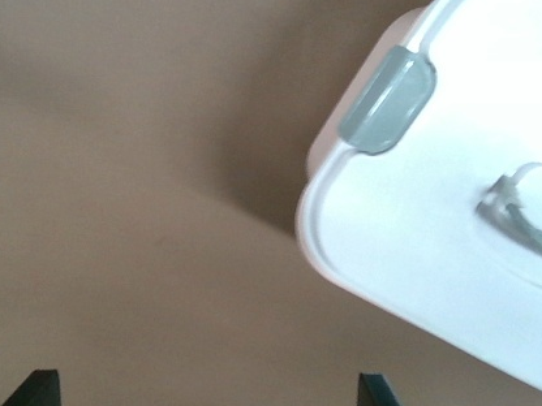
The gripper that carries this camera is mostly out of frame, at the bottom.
TCP vertical move in camera frame for the lid = up
the lid depth (from camera) = 35.1cm
the lid left-right relation to gripper = right
